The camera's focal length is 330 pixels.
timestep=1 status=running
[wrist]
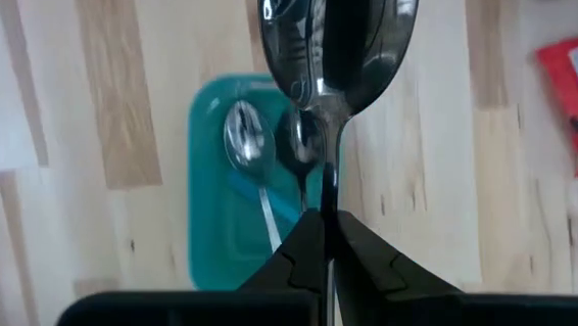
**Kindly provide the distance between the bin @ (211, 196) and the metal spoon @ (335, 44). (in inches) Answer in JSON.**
{"answer_in": 7.7}

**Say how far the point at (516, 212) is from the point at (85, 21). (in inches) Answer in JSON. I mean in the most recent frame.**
{"answer_in": 15.3}

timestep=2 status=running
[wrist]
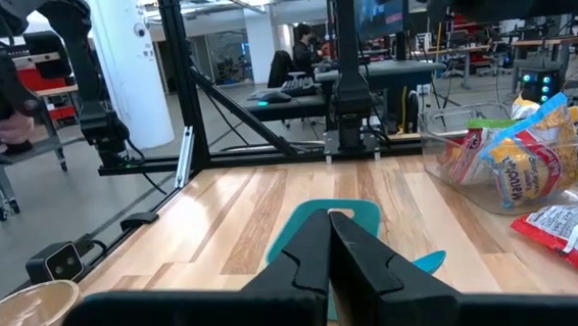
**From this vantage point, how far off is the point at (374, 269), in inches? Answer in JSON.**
{"answer_in": 2.6}

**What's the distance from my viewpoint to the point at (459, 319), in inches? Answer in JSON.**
{"answer_in": 1.4}

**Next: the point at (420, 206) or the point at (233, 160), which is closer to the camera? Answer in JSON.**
{"answer": "point at (420, 206)"}

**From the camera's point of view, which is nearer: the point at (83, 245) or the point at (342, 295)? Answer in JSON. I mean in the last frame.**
{"answer": "point at (342, 295)"}

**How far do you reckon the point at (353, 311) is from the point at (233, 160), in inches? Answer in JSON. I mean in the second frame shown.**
{"answer_in": 29.7}

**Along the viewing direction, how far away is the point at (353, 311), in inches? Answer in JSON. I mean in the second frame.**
{"answer_in": 2.8}

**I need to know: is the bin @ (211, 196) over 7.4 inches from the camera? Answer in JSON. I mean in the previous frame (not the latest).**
{"answer": true}

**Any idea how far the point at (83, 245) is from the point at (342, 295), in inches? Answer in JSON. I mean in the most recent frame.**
{"answer_in": 18.8}

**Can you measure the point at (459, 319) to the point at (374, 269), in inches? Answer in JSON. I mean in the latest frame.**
{"answer_in": 1.2}

